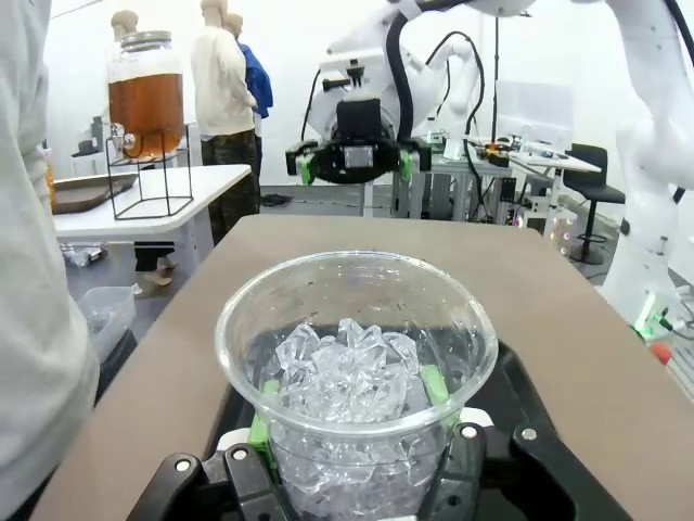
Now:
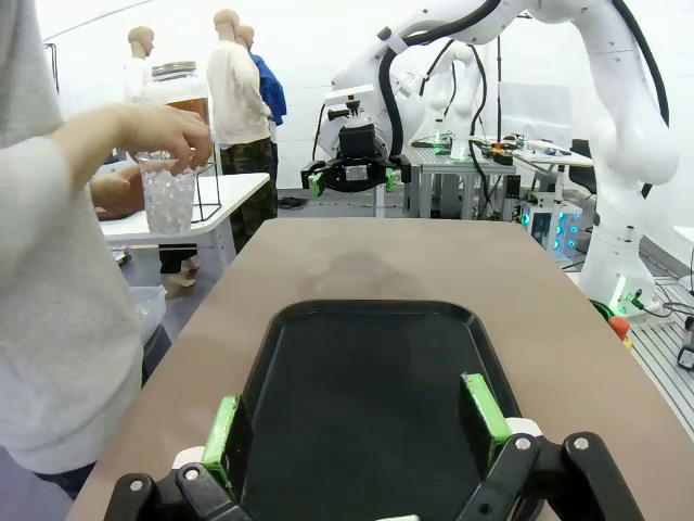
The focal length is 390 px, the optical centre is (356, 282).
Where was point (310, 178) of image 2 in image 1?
[298, 161]
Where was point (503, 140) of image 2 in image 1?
[497, 141]
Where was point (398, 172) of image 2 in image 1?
[415, 156]
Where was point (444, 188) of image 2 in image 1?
[434, 189]
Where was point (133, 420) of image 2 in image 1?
[57, 487]
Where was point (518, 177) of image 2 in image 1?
[514, 180]
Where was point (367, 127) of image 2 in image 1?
[371, 101]
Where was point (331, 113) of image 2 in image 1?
[327, 83]
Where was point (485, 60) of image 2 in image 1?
[482, 57]
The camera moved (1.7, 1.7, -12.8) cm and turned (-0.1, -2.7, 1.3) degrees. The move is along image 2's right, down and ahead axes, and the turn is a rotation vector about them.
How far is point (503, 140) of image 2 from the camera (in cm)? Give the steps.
Same point in image 1: (497, 141)
Lens distortion: too large to triangulate
Estimated depth ≈ 247.0 cm
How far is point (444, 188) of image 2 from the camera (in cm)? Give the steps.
Same point in image 1: (434, 189)
Lens distortion: small
Without the rotation = (434, 189) rotated by (0.1, 2.7, -1.3) degrees = (451, 185)
Shift in x = 451 − 444 = 7 px, too small to triangulate
Estimated depth ≈ 248.7 cm
